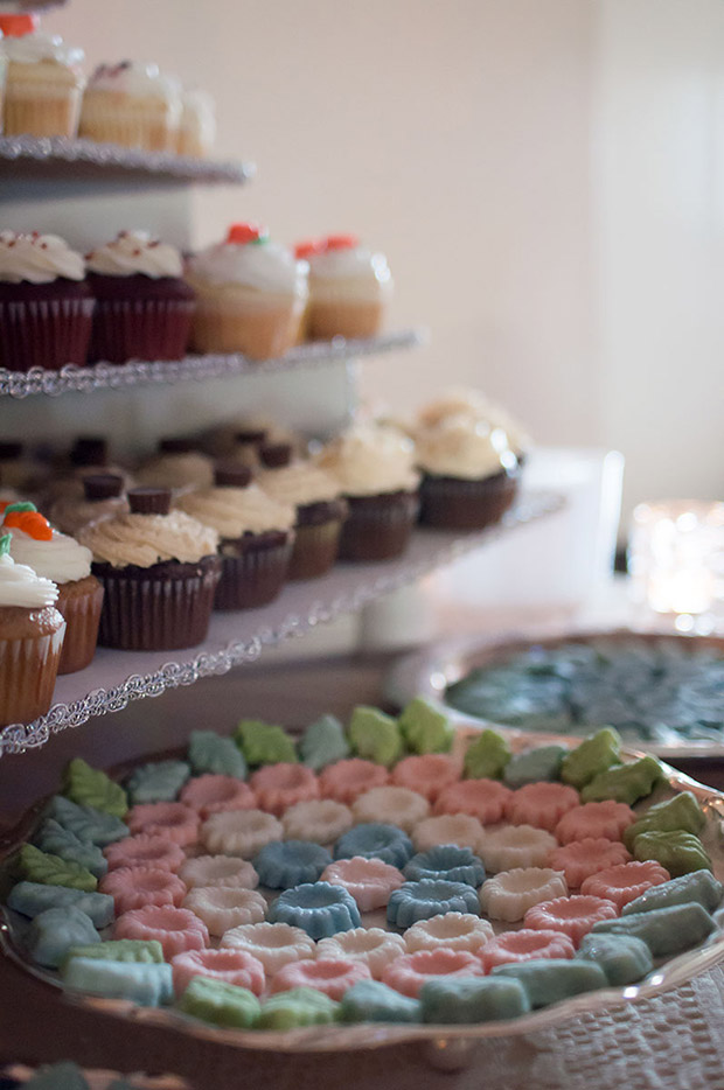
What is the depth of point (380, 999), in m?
0.901
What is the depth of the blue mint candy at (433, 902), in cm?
100.4
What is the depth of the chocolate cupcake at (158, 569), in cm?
107.9
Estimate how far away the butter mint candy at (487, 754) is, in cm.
114.7
